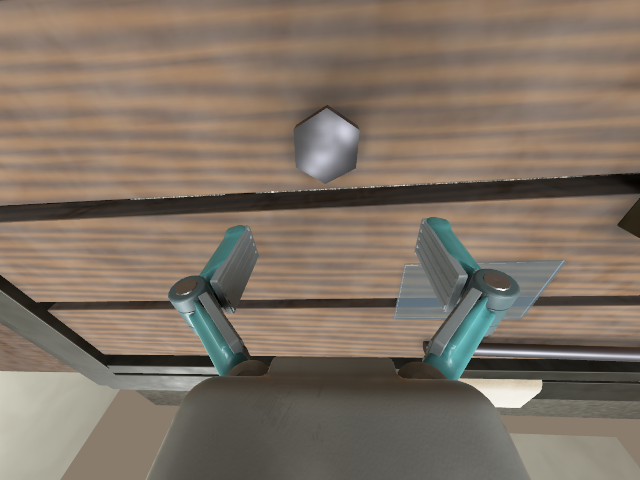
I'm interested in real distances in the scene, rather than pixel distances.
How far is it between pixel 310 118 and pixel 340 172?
0.136 feet

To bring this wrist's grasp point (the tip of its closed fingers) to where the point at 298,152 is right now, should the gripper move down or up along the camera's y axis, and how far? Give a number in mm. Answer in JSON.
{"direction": "up", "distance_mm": 61}

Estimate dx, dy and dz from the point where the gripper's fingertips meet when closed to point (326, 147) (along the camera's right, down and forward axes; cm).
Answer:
(-0.4, -6.2, 2.0)

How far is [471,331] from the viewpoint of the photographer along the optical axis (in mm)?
77

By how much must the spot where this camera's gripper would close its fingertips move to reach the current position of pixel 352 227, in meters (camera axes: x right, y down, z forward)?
(0.023, -0.011, 0.085)

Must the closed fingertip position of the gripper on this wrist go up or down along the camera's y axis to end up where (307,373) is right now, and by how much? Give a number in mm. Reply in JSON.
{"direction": "down", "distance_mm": 34}

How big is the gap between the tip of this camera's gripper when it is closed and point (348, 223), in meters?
0.086

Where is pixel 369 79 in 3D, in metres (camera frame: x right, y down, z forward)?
(0.033, -0.106, 0.150)

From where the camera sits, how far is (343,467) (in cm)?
4.0

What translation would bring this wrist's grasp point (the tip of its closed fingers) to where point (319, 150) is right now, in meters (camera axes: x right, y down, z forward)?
(-0.009, -0.061, 0.021)

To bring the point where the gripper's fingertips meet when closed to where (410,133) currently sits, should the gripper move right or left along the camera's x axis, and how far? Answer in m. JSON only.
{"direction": "right", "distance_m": 0.059}

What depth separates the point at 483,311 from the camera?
0.271ft

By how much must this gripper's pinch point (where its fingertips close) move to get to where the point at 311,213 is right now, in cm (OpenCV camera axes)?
(-1.6, -2.4, 7.8)

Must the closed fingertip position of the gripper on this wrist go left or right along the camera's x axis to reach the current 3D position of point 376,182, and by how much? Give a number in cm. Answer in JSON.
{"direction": "right", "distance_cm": 3.9}

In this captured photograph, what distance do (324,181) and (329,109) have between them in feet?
0.159

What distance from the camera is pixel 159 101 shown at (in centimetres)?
16.3

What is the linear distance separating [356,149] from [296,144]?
0.139 feet

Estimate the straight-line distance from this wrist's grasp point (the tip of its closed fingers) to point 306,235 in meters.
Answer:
0.096

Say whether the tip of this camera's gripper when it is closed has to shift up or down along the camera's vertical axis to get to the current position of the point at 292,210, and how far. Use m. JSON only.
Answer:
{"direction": "up", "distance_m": 0.026}

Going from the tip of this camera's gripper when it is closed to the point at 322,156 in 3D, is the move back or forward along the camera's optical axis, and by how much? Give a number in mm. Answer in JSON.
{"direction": "forward", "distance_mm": 24}
